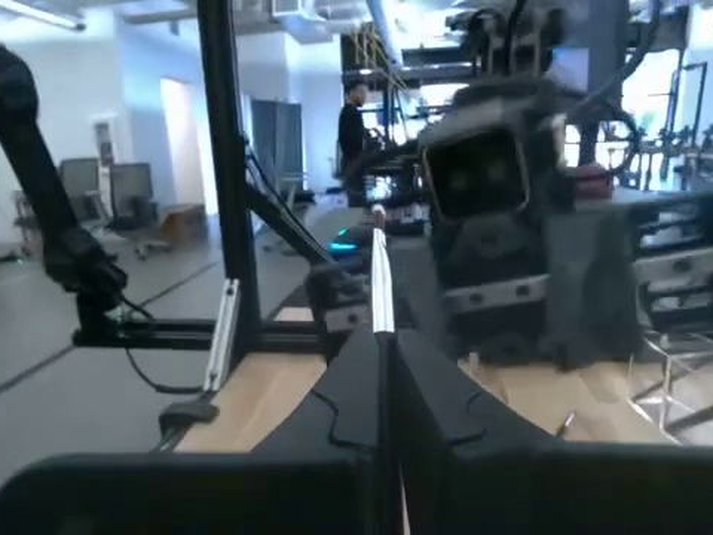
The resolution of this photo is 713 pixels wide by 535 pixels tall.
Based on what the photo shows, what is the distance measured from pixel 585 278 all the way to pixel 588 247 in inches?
0.52

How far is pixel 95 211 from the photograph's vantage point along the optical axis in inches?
170.09

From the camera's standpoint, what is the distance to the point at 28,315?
130.14 inches

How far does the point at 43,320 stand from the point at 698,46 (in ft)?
19.579

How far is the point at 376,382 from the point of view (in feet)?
0.259

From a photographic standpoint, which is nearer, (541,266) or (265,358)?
(541,266)

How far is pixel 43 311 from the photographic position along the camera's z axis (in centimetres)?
336.8

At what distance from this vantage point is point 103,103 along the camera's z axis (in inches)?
180.72

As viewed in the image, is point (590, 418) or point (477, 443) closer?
point (477, 443)

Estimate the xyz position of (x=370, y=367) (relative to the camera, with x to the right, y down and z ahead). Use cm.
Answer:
(0.2, 1.8, 8.5)

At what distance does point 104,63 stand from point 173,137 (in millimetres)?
907

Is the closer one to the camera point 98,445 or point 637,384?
point 637,384

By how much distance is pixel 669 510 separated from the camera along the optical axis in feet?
0.121

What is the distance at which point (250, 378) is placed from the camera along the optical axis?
0.605 metres

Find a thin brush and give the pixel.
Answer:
(378, 290)

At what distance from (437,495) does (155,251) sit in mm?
5217

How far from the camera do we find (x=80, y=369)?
247.0cm

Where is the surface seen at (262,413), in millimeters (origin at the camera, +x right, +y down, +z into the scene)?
(-104, 161, 524)
